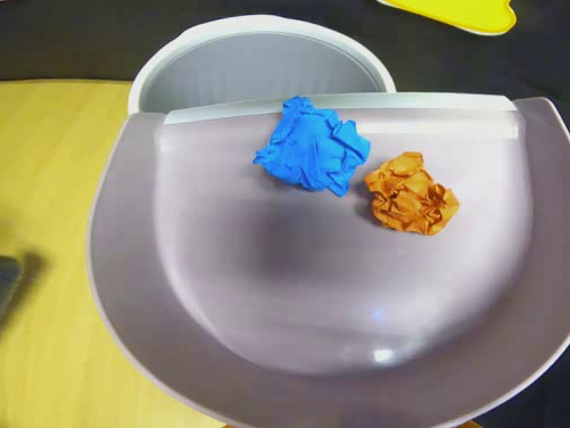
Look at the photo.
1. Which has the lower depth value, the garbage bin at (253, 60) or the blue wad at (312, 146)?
the blue wad
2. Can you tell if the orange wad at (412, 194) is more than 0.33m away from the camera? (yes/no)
no
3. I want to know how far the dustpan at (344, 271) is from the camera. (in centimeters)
16.0cm
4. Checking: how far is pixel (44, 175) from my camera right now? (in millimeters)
458mm
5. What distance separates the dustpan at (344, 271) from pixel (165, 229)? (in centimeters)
9.2cm
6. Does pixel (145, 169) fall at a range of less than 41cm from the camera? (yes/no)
yes
